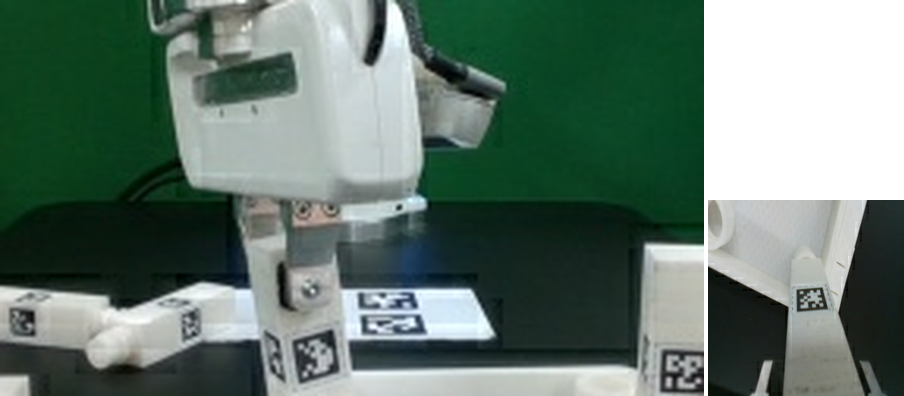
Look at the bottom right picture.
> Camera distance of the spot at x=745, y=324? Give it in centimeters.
18.6 cm from the camera.
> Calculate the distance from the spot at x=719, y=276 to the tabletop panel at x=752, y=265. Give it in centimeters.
4.1 cm
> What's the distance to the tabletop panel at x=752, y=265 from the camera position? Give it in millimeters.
Its depth is about 171 mm.
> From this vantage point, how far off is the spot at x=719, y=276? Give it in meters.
The depth is 0.171 m.
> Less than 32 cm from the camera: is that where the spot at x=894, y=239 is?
yes
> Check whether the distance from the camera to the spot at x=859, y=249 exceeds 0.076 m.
yes
